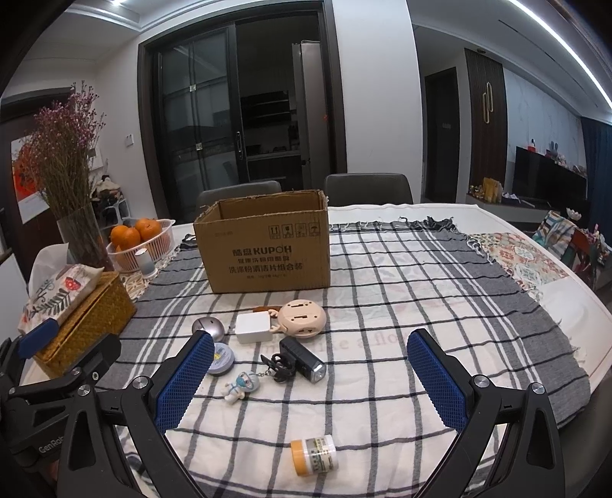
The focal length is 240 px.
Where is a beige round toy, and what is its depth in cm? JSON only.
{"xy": [302, 319], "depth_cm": 32.2}
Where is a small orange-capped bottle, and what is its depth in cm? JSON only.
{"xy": [314, 455], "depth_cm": 15.7}
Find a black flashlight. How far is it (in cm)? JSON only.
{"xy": [302, 359], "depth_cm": 26.8}
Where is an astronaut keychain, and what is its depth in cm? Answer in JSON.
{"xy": [241, 386], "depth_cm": 24.5}
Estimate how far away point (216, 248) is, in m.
0.385
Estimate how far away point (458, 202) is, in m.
2.611
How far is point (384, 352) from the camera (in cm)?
29.6
